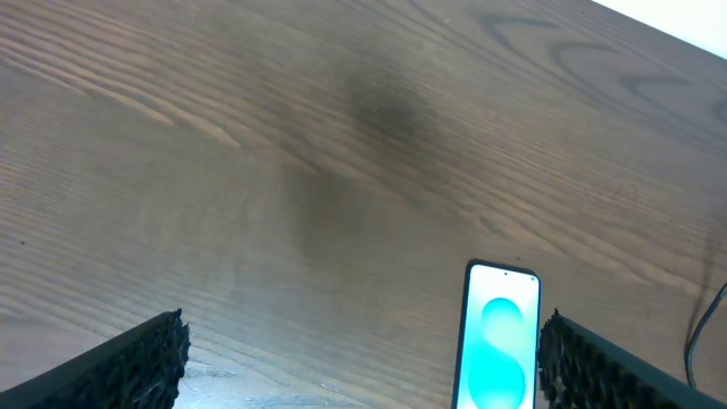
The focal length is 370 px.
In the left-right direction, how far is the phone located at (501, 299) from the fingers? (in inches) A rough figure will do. For the phone located at (501, 299): 5 inches right.
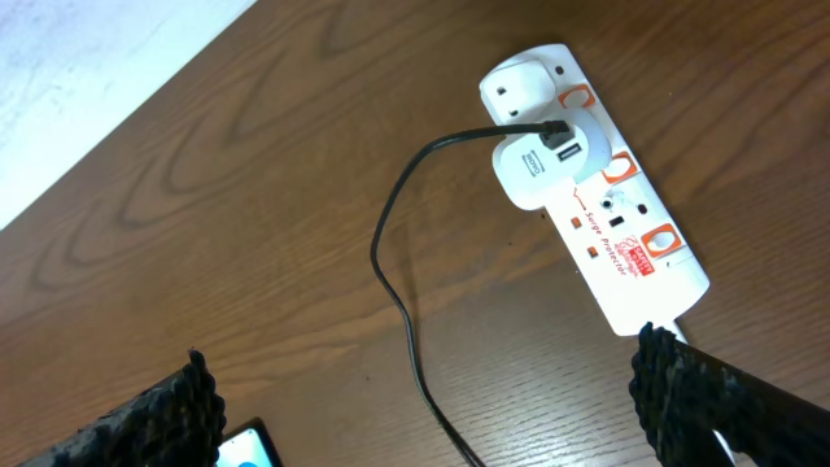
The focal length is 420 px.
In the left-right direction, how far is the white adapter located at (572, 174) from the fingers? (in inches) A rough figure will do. For the white adapter located at (572, 174): 4 inches right.
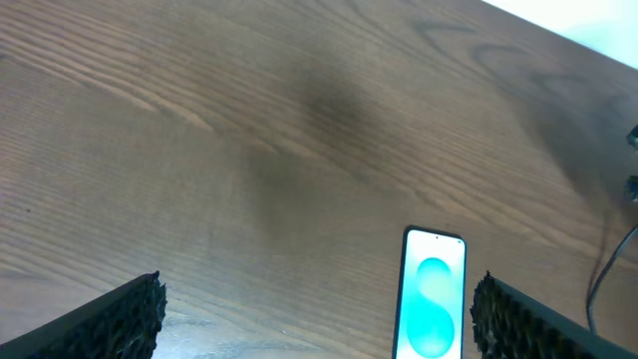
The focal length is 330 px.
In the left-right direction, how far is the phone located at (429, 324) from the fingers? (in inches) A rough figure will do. For the phone located at (429, 324): 4 inches right.
